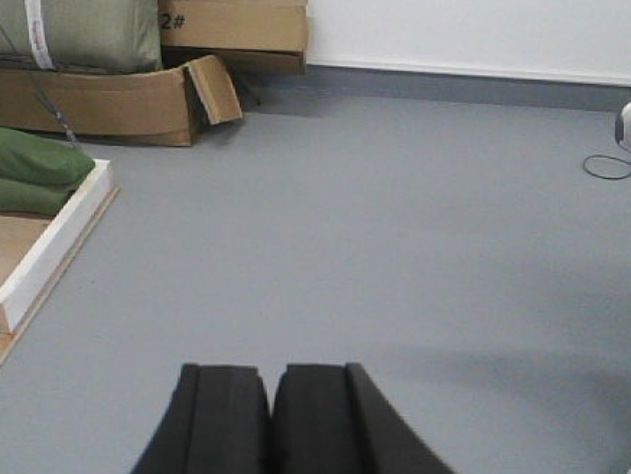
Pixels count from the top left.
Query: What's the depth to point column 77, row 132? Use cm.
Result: About 224.2cm from the camera.
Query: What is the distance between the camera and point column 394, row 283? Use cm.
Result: Depth: 170.8cm.
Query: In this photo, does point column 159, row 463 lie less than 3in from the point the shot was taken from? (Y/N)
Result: N.
